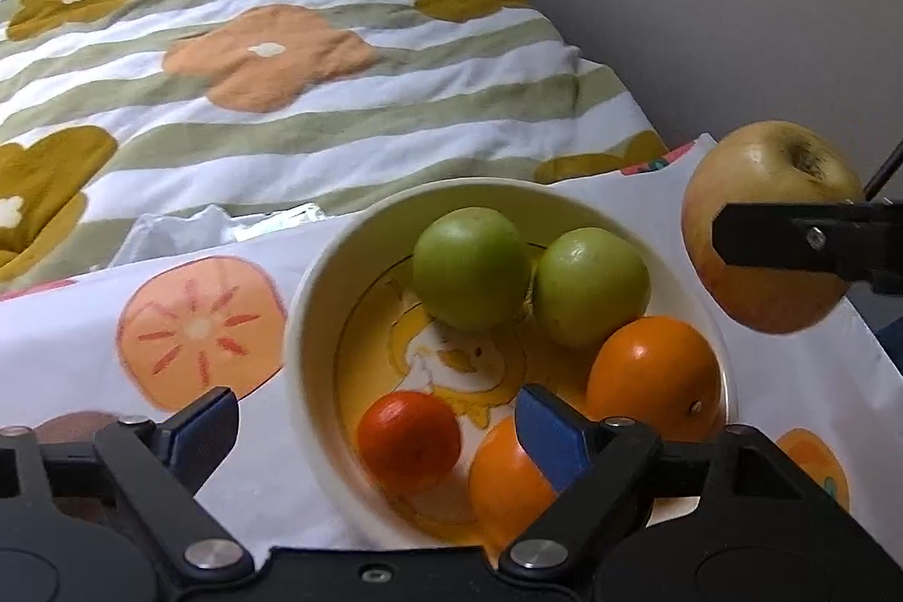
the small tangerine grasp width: 0.039 metres
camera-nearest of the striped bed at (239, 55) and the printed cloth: The printed cloth
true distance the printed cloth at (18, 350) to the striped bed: 0.593 metres
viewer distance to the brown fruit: 0.180 metres
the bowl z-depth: 0.215 metres
